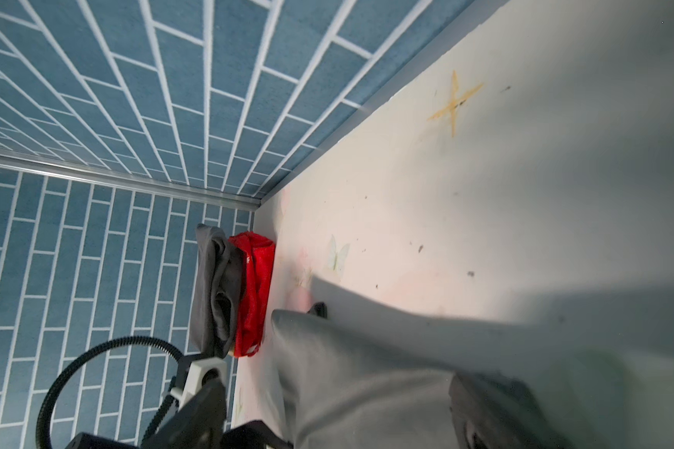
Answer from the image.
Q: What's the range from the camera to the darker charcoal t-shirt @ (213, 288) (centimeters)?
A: 42 cm
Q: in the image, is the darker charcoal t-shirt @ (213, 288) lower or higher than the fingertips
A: Higher
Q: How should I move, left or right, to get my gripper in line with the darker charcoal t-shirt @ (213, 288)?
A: Left
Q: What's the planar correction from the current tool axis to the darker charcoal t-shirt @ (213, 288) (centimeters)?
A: 19 cm to the left, 17 cm down
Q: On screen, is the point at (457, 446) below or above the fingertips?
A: Below
